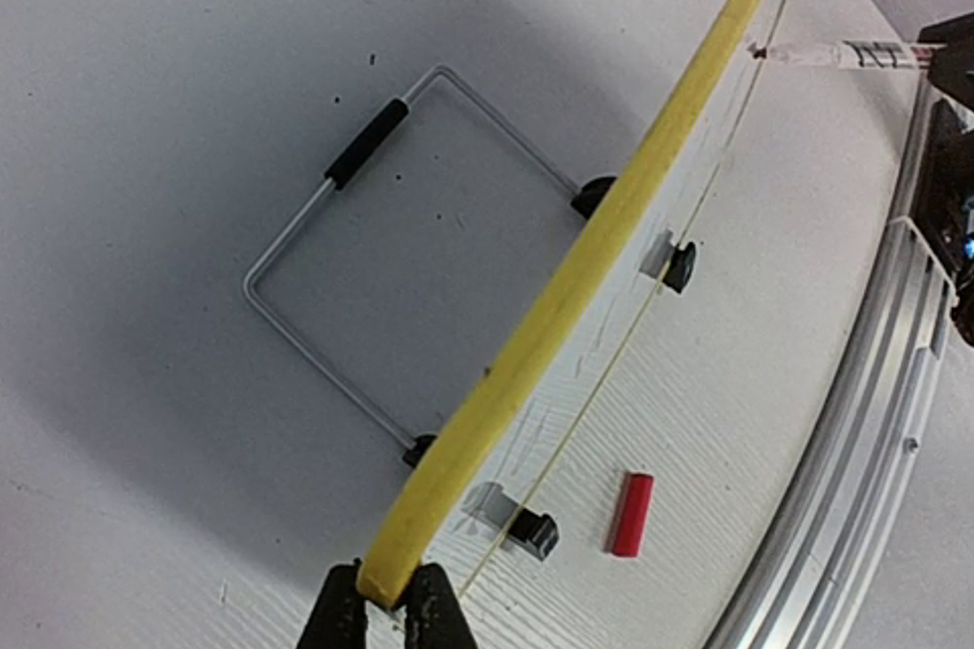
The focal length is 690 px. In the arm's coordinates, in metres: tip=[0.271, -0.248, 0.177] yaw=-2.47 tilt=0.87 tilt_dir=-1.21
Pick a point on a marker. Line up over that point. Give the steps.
Marker: at (891, 55)
Going straight down, the gripper lands at: (244, 526)
Gap right in the image ≈ 0.193 m
Gap up in the image ≈ 0.150 m
Image right, in the arm's axes = (cos(yaw), sin(yaw)) = (cos(-2.47), sin(-2.47)) = (-0.783, -0.622)
Image up, in the arm's axes = (-sin(yaw), cos(yaw)) = (0.622, -0.783)
Move = gap right · image right + gap up · image up = 0.193 · (-0.783, -0.622) + 0.150 · (0.622, -0.783) = (-0.058, -0.237) m
Target = tip + move = (0.271, -0.248) + (-0.058, -0.237) = (0.213, -0.485) m
Distance to move = √((-0.058)² + (-0.237)²) = 0.244 m
Lined up to begin with (within 0.02 m)? 0.244 ≥ 0.02, so no
